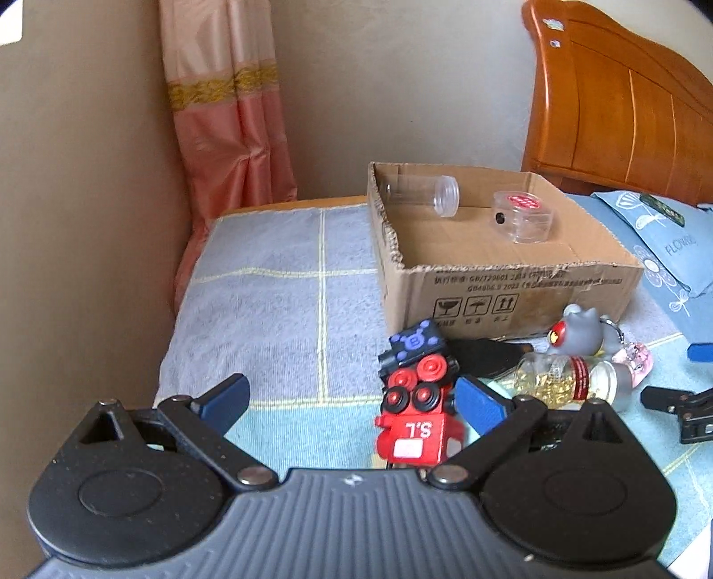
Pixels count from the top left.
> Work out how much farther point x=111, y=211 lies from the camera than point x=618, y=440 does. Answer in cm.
Around 35 cm.
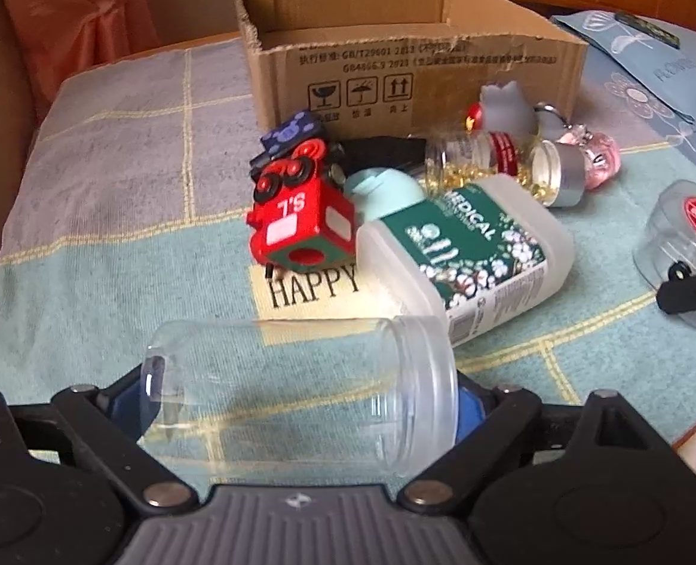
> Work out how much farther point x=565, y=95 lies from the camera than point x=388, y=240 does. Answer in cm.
Around 12 cm.
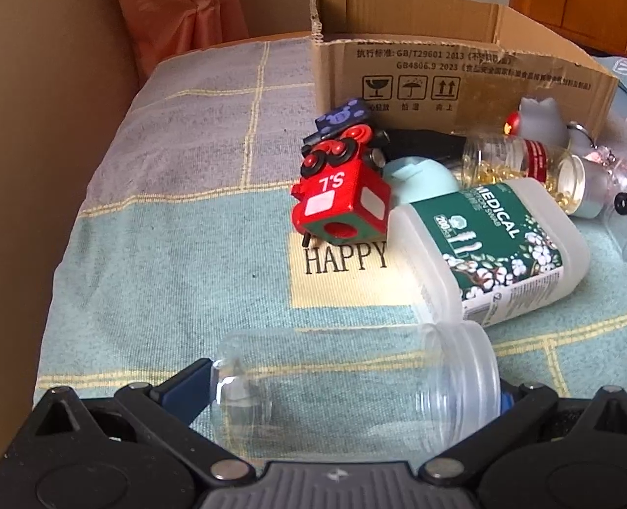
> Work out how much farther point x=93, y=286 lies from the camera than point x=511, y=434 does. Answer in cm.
Around 13 cm.
